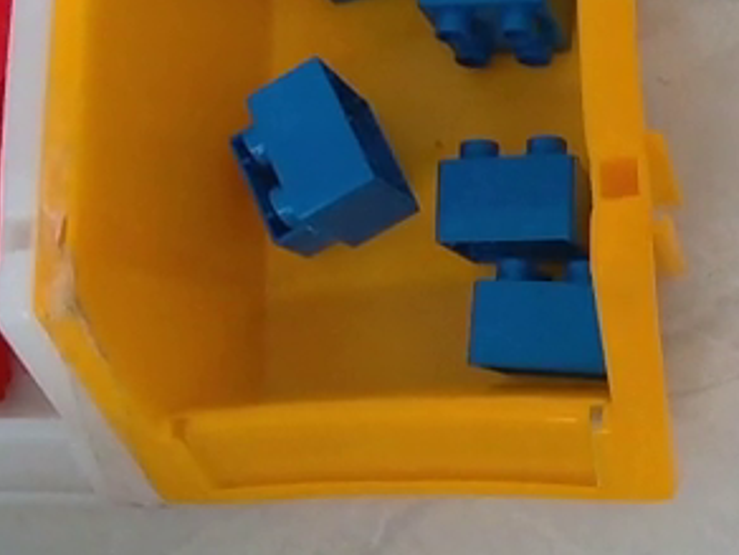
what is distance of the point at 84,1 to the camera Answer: 21.3 cm
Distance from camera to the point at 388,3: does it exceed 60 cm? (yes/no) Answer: no
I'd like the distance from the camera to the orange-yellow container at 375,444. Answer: 21.4 cm
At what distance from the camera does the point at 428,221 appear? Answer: 25.8 cm
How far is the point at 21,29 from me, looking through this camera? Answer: 21.9 cm
